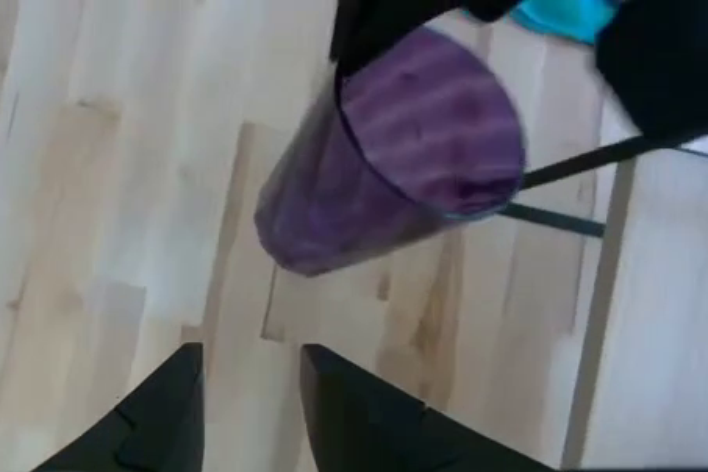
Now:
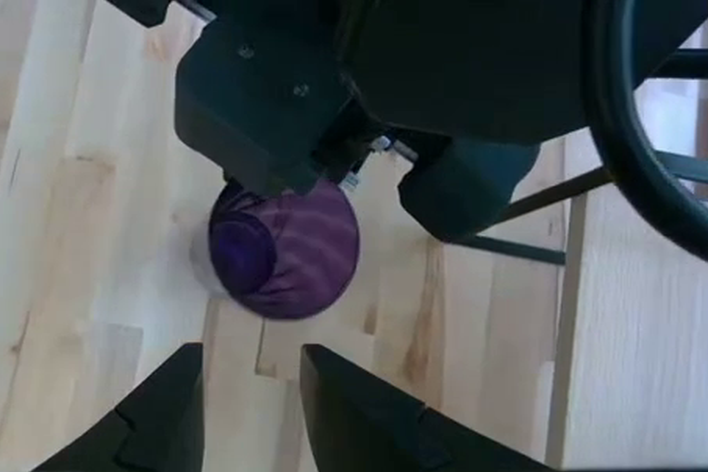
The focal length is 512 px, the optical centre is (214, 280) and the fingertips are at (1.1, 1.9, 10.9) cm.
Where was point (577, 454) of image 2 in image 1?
[600, 442]
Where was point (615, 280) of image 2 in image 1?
[657, 257]
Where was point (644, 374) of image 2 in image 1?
[680, 360]
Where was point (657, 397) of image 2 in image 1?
[691, 387]
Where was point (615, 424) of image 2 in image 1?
[643, 413]
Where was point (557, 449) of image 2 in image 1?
[578, 438]
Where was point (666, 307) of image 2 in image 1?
out of view
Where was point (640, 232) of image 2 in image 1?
[690, 205]
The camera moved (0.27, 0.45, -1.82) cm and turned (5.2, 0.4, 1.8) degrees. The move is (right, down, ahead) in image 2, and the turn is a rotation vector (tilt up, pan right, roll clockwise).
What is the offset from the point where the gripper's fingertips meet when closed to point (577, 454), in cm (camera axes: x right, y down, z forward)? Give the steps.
Same point in image 1: (600, 442)
Lens distortion: small
Corrected for the turn = (600, 442) rotated by (-5.2, -0.4, -1.8) degrees = (613, 481)
Parallax in x = 613 − 577 = 36 px
Pixels from centre = 613 − 214 = 399 px
Depth = (focal length × move right − pixels from centre × move ahead) / parallax = (512 × 0.27 − 399 × (-1.82)) / 36 = (138.24 − (-726.18)) / 36 = 864.42 / 36 = 24.0 cm
Right of the camera ≈ 17.3 cm
Down from the camera ≈ 8.3 cm
Offset = (right, down, depth) − fingertips = (17.3, 8.3, 24.0) − (1.1, 1.9, 10.9) = (16.2, 6.4, 13.1) cm
Would the fingertips close on that exact spot? no
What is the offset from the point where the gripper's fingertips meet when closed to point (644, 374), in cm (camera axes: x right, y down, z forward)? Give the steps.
Same point in image 1: (680, 360)
Lens distortion: small
Corrected for the turn = (680, 360) rotated by (-5.2, -0.4, -1.8) degrees = (684, 393)
Parallax in x = 684 − 644 = 40 px
Pixels from centre = 684 − 214 = 470 px
Depth = (focal length × move right − pixels from centre × move ahead) / parallax = (512 × 0.27 − 470 × (-1.82)) / 40 = (138.24 − (-855.4)) / 40 = 993.64 / 40 = 24.8 cm
Right of the camera ≈ 21.2 cm
Down from the camera ≈ 4.6 cm
Offset = (right, down, depth) − fingertips = (21.2, 4.6, 24.8) − (1.1, 1.9, 10.9) = (20.1, 2.7, 13.9) cm
Would the fingertips close on that exact spot? no
